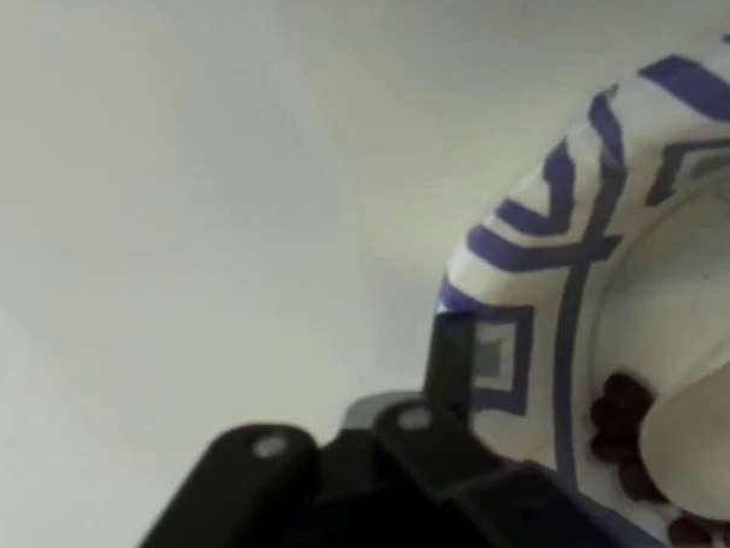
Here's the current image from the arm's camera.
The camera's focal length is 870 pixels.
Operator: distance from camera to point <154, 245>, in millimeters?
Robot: 198 mm
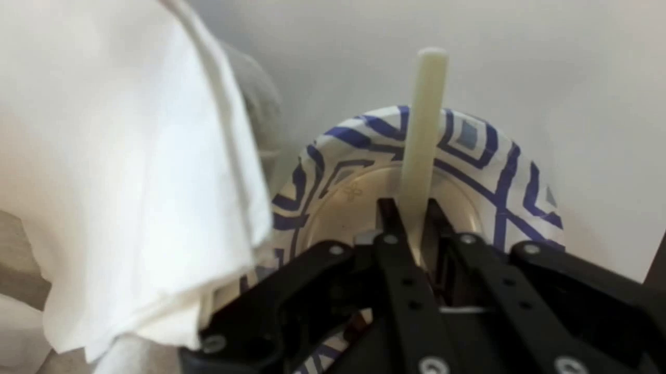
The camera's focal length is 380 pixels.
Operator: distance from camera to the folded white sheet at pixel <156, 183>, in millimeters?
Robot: 83 mm
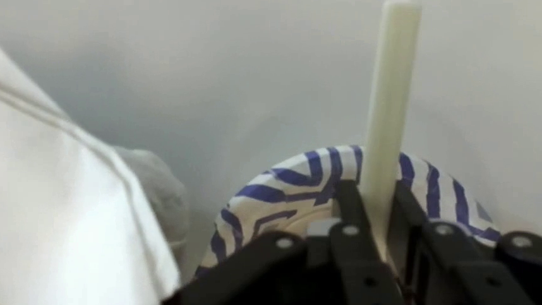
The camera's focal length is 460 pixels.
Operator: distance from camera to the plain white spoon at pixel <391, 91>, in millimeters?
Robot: 134 mm
